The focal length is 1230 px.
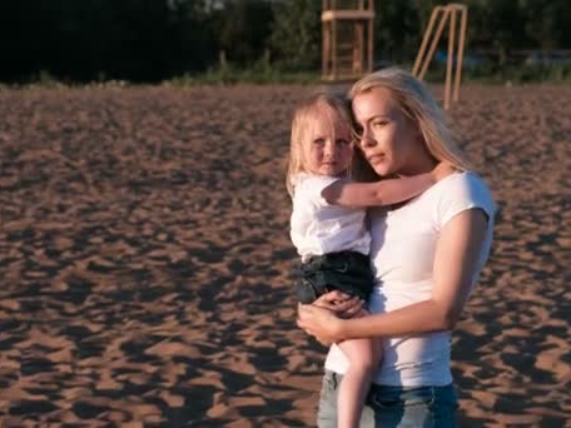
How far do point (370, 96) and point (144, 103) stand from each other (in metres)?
19.4

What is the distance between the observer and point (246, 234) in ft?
28.2

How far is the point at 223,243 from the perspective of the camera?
821 centimetres

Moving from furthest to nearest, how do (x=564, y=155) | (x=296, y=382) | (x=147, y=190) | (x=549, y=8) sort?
(x=549, y=8)
(x=564, y=155)
(x=147, y=190)
(x=296, y=382)

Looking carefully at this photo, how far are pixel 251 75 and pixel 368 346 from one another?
2928 cm

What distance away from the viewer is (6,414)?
4470 mm

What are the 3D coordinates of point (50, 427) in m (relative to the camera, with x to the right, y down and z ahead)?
(-0.83, 0.75, 4.32)

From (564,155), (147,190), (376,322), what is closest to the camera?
(376,322)

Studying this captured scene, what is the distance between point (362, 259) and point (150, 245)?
6068 millimetres

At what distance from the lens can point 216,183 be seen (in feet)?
37.1

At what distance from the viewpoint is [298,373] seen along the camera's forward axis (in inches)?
197

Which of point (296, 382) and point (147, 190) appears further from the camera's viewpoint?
point (147, 190)

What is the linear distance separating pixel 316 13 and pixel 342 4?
39.8 ft

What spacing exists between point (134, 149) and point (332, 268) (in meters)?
11.8

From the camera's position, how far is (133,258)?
7681 mm

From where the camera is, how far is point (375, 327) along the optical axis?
2.02 meters

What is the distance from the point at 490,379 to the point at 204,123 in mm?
12256

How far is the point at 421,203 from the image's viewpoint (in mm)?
2063

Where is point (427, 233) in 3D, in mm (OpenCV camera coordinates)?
(236, 32, 2038)

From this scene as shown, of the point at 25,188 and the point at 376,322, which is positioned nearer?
the point at 376,322

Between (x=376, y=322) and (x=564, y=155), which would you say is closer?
(x=376, y=322)

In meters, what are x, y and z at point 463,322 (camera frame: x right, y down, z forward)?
(0.86, 0.52, 5.93)

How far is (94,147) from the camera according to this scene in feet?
46.1
